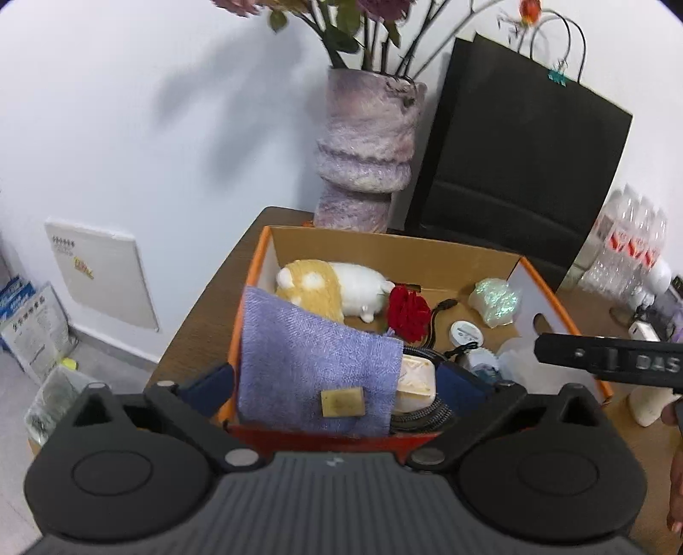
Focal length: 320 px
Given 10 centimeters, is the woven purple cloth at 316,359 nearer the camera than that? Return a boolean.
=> false
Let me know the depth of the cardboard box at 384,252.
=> 35.3 centimeters
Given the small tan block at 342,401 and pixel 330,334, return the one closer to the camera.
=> the small tan block at 342,401
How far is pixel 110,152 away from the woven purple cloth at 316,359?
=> 62.8 centimeters
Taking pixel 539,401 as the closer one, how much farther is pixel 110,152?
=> 42.4 centimeters
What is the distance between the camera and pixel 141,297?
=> 74.7 centimeters
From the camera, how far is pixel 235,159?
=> 49.6 centimeters
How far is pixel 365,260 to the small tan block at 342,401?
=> 18.3 centimeters
